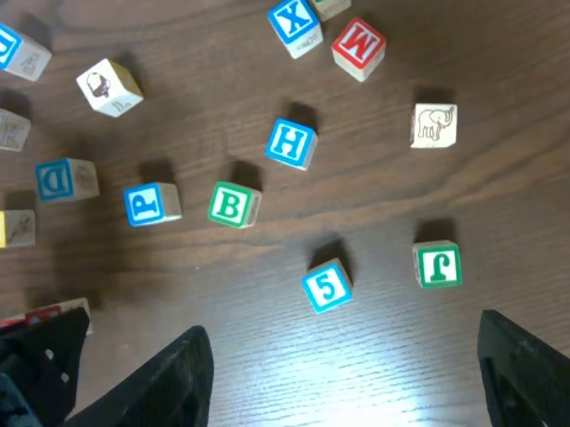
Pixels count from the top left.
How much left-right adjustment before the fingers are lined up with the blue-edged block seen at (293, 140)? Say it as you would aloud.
Three centimetres left.
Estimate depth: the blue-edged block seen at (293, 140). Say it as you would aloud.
Twenty-nine centimetres.
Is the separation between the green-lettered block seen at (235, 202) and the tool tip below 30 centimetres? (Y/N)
Y.
